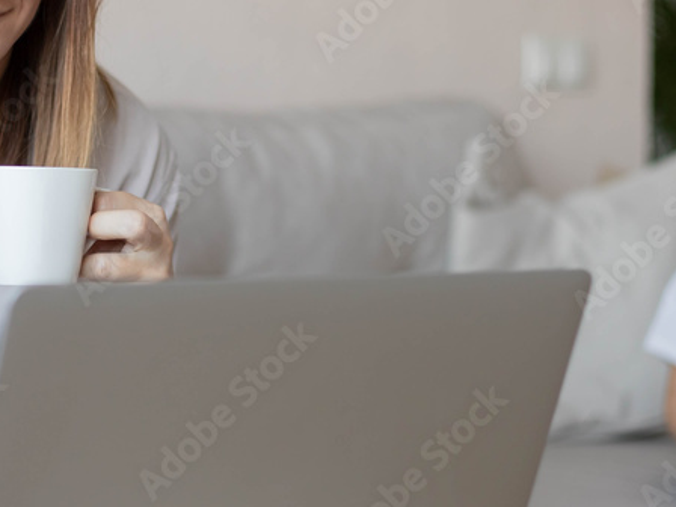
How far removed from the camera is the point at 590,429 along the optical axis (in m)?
2.02

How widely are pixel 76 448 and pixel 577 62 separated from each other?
2142mm

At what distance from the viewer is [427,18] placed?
234cm

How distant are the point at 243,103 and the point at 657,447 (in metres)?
0.82

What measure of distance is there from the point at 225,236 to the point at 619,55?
1248 millimetres

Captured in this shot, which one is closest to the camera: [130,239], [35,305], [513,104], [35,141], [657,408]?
[35,305]

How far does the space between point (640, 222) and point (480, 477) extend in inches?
56.3

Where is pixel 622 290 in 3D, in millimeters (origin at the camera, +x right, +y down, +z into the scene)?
(440, 57, 2061)

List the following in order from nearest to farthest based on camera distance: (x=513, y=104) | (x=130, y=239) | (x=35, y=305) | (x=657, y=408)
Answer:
(x=35, y=305)
(x=130, y=239)
(x=657, y=408)
(x=513, y=104)

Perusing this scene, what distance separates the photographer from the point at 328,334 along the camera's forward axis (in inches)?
25.5

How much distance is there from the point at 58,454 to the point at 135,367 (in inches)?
2.1

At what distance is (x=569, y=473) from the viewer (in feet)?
5.94

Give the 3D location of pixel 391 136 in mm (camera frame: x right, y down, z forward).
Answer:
(84, -183, 2063)

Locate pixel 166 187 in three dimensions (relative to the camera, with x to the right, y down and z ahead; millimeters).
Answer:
(-169, -65, 1292)

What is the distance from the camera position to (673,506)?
1.69m

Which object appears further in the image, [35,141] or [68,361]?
[35,141]

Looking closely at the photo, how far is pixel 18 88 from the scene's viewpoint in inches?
47.4

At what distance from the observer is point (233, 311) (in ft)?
2.01

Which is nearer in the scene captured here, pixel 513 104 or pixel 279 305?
pixel 279 305

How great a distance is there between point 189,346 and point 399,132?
150cm

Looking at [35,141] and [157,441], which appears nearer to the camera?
[157,441]

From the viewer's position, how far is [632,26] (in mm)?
2734

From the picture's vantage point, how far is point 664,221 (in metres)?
2.10
